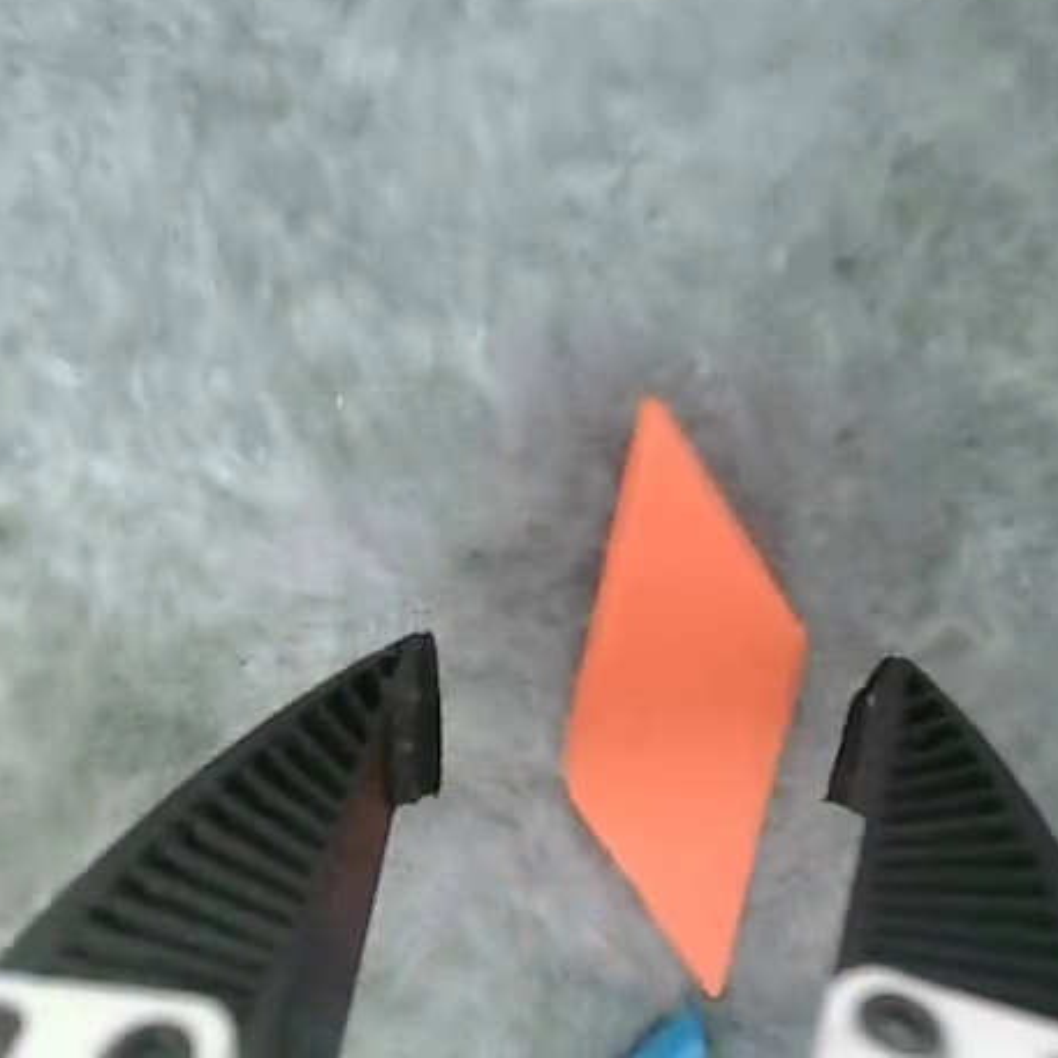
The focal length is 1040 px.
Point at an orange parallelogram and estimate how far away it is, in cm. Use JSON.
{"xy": [693, 663], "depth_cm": 12.6}
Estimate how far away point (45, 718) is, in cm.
13.6
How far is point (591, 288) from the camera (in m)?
0.131
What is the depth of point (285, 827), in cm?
9.4
